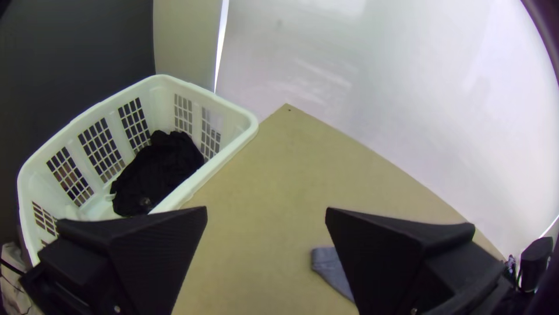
Please tell me the depth of the t-shirt at <330, 265> as seen from the camera.
Answer:
~0.254 meters.
Give me the range from the camera to the spot at <255, 303>.
Answer:
~0.207 meters.
For the spot at <119, 84> and the spot at <216, 122>, which is farther from the camera?
Answer:
The spot at <119, 84>.
What's the depth to the spot at <169, 94>?
Answer:
~0.538 meters.
